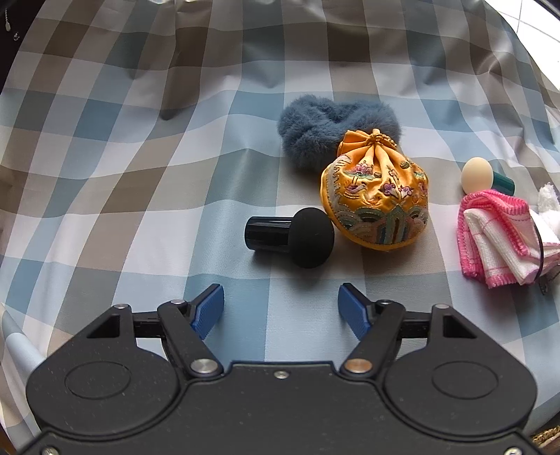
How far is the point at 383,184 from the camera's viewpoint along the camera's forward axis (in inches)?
5.72

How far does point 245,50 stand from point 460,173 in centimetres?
32.8

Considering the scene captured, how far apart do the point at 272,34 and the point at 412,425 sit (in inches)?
16.53

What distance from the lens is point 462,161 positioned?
0.745 feet

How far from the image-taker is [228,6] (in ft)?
0.899

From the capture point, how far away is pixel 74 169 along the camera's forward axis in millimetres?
268

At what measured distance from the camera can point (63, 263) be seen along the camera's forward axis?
0.187m

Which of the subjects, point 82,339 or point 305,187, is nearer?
point 82,339

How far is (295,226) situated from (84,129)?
13.63 inches

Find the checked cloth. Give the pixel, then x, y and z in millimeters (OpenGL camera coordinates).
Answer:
(140,210), at (-132, 16, -220)

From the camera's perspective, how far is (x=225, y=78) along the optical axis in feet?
1.058

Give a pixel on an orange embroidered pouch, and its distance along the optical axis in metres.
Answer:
(376, 200), 0.145 metres

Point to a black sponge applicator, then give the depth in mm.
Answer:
(291,236), 157 mm

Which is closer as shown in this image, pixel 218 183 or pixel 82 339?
pixel 82 339

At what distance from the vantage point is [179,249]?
0.189 metres

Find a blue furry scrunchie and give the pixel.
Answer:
(336,123)

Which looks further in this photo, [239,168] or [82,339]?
[239,168]

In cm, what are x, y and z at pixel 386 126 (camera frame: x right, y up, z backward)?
(8.5, 8.3, -19.1)

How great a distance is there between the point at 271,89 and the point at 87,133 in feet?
0.888

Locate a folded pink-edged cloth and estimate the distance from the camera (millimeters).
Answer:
(497, 238), 129 millimeters

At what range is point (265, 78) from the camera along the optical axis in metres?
0.318

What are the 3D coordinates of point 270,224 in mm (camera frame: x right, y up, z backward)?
(-7, 2, -166)
